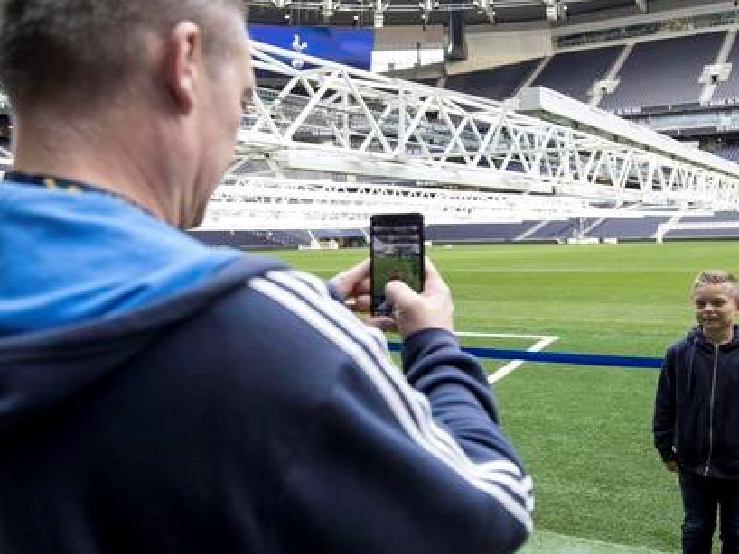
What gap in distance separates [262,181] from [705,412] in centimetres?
1836

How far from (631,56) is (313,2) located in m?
22.7

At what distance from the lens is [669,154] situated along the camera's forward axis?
20.4m

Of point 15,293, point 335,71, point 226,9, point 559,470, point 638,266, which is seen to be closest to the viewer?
point 15,293

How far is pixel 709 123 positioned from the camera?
49489 mm

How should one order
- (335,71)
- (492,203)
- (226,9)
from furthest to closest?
1. (492,203)
2. (335,71)
3. (226,9)

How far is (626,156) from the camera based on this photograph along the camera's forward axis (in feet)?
65.3

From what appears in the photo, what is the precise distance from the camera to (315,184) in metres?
23.9

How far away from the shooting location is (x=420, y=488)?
32.5 inches

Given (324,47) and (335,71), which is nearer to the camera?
(335,71)

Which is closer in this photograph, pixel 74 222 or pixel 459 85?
pixel 74 222

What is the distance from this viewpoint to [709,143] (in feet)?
172

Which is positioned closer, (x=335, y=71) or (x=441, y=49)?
(x=335, y=71)

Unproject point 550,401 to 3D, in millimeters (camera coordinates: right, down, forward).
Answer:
(1609, 1110, 7024)

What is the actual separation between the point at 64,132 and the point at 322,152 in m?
10.7

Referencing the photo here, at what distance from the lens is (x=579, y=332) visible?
1081 centimetres

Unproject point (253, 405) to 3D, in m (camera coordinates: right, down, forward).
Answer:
(-0.11, 0.12, 0.75)

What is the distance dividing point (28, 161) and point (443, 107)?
13024 mm

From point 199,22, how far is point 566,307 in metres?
13.0

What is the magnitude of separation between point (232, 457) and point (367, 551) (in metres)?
0.17

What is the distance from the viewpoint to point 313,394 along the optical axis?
0.76 m

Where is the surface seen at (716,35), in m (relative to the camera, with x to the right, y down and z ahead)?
(23.68, -16.52, 53.46)

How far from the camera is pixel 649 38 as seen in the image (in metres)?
56.2
